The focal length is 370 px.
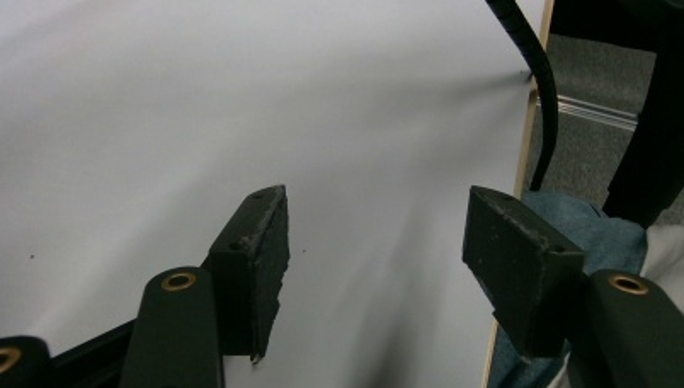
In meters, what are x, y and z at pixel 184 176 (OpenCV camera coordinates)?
(-0.076, -0.009, 0.179)

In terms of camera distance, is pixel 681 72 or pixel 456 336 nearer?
pixel 456 336

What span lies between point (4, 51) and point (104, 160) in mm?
141

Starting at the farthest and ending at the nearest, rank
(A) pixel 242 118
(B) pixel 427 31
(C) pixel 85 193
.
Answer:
(B) pixel 427 31, (A) pixel 242 118, (C) pixel 85 193

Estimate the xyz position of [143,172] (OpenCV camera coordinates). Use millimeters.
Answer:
(-97, -10, 180)

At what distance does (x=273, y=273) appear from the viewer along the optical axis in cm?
8.4

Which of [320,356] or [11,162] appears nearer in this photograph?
[320,356]

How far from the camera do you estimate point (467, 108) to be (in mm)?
211

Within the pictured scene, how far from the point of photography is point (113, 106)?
0.21 meters

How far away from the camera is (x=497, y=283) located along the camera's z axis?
0.282 feet

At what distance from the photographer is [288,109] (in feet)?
0.69

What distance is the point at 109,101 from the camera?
0.21m

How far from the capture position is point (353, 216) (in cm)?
16.6

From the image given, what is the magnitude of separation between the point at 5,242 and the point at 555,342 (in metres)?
0.20

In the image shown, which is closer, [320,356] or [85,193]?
[320,356]

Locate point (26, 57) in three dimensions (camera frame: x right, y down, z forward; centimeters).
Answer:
(-20.5, -8.9, 24.0)

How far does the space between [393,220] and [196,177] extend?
96 millimetres

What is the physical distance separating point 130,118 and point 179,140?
36mm

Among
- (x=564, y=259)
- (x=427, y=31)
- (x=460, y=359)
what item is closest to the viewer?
(x=564, y=259)

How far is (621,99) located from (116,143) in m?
1.51

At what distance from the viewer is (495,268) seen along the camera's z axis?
3.39 inches

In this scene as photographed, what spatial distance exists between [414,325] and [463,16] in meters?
0.24

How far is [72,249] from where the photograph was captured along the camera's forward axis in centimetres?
15.5
